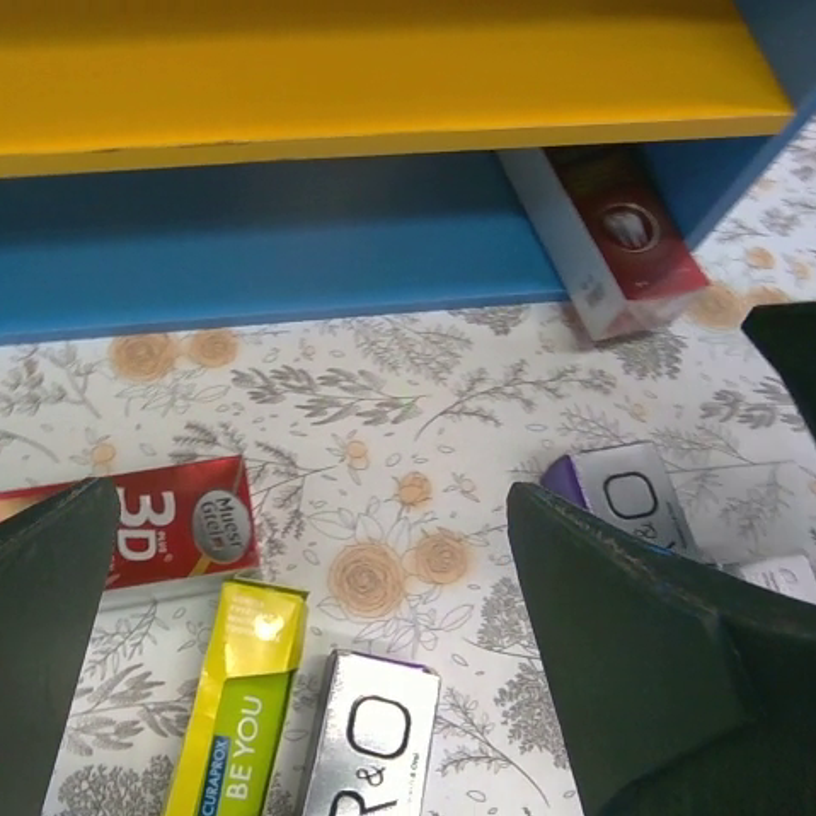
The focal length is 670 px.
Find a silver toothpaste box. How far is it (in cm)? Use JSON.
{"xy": [367, 767], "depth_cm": 27.1}
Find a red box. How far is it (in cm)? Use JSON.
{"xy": [184, 527], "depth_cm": 31.1}
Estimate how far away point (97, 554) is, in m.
0.139
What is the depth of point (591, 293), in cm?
38.1
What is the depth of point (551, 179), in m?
0.396
